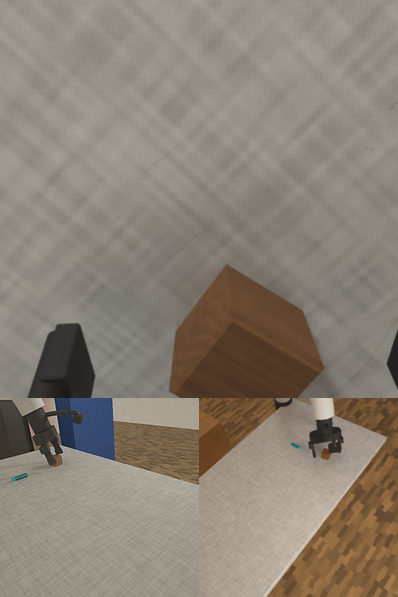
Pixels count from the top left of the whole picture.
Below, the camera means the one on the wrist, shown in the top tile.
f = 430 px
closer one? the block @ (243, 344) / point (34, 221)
the block @ (243, 344)
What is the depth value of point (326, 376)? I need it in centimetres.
roughly 16.1 centimetres
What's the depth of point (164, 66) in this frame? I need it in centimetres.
roughly 12.8 centimetres
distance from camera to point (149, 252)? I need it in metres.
roughly 0.147 metres
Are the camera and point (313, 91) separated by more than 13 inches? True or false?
false
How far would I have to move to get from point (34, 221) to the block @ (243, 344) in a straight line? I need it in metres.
roughly 0.079 metres
